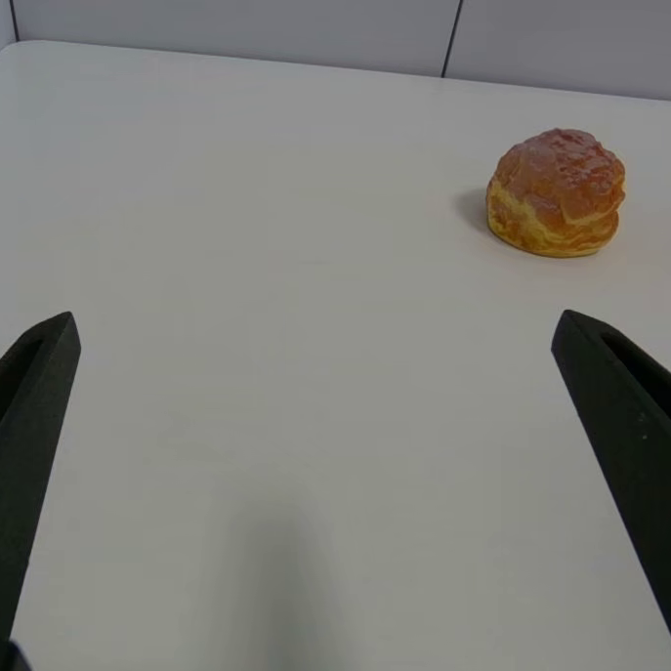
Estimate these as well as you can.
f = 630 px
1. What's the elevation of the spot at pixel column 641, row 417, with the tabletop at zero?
119 mm
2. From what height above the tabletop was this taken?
183 mm
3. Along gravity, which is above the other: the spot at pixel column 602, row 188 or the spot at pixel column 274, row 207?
the spot at pixel column 602, row 188
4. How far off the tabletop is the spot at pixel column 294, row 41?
18 mm
